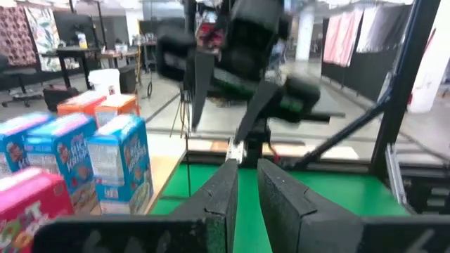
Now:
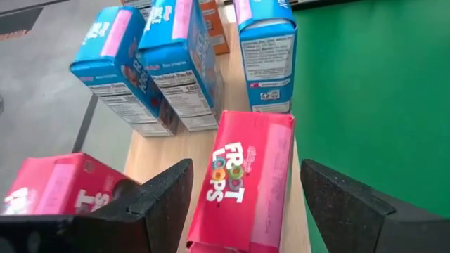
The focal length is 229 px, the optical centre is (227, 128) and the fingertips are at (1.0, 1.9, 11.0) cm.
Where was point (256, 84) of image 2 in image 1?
[100, 181]
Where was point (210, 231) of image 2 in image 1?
out of view
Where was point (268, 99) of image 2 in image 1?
[110, 197]
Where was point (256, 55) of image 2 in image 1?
[97, 155]
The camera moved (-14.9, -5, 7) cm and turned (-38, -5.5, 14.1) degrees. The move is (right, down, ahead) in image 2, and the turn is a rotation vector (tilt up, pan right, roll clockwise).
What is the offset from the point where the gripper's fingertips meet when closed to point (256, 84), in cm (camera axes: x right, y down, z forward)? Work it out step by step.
Match in image 1: (100, 181)
Lens distortion: small
Without the rotation = (100, 181) rotated by (38, 5.5, -14.1) degrees = (122, 52)
Parallax in x = 122 − 256 = -134 px
Pixels from centre = 122 − 227 = -105 px
Depth = (focal length × move right − pixels from centre × move ahead) / parallax = (229 × (-14.9) − (-105) × 7) / (-134) = (-3412.1 − (-735)) / (-134) = -2677.1 / (-134) = 20.0 cm
Right of the camera = (x − centre x) × depth / focal length = (256 − 227) × 20.0 / 229 = 2.5 cm
Down from the camera = (y − centre y) × depth / focal length = (84 − 128) × 20.0 / 229 = -3.8 cm
From the fingertips = (right, down, depth) − fingertips = (2.5, -3.8, 20.0) − (1.0, 1.9, 11.0) = (1.5, -5.7, 9.0) cm
Between the fingers? no
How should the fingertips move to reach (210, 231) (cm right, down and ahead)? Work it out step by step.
Match in image 1: out of view, so can't triangulate
Estimated depth ≈ 9.3 cm
Right of the camera = (x − centre x) × depth / focal length = (210 − 227) × 9.3 / 229 = -0.7 cm
Down from the camera = (y − centre y) × depth / focal length = (231 − 128) × 9.3 / 229 = 4.2 cm
From the fingertips = (right, down, depth) − fingertips = (-0.7, 4.2, 9.3) − (1.0, 1.9, 11.0) = (-1.7, 2.3, -1.7) cm
Between the fingers? maybe
